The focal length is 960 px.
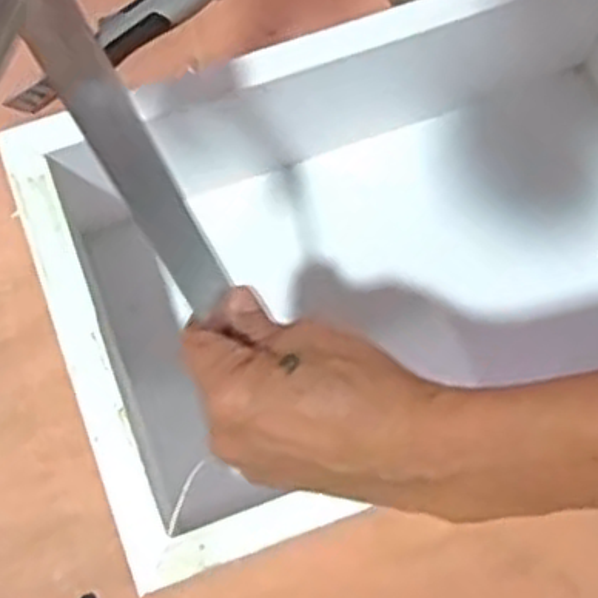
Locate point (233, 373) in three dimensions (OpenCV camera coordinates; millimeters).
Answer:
(-26, 30, 386)

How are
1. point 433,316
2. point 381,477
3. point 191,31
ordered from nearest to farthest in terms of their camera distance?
point 381,477 < point 433,316 < point 191,31

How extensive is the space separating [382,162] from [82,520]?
12.36 inches

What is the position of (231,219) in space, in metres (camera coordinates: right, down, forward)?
(-0.046, -0.054, 0.661)

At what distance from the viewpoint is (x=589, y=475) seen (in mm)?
335

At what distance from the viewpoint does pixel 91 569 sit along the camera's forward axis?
0.60 meters

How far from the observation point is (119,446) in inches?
19.29

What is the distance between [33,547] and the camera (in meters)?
0.60

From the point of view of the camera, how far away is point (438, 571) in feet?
2.00

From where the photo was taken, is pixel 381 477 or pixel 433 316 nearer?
pixel 381 477

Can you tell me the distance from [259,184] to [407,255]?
0.11 metres

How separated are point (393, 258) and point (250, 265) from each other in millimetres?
97

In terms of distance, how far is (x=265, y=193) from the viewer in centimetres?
66.4

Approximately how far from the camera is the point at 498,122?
2.262ft

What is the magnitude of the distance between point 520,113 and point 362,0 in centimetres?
15.6

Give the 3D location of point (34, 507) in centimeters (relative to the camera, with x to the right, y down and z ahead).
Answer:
(-16.7, 13.2, 60.7)

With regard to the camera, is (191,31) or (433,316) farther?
(191,31)

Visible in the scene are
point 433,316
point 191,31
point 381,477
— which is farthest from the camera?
point 191,31

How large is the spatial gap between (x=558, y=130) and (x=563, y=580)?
0.31m

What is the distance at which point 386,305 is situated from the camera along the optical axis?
2.070 ft

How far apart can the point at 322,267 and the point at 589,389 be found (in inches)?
12.80

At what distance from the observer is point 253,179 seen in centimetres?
66.7
